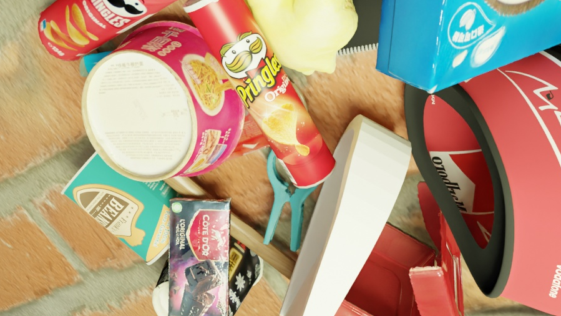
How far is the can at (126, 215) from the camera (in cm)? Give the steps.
Endpoints: (77, 171), (168, 248)
True span ~ 15.4 cm
Apparent span = sqrt((168 - 77)**2 + (248 - 171)**2) = 119 px
Focal length ~ 570 px
Distance from the camera = focal length * true span / apparent span = 570 * 15.4 / 119 = 73.8 cm
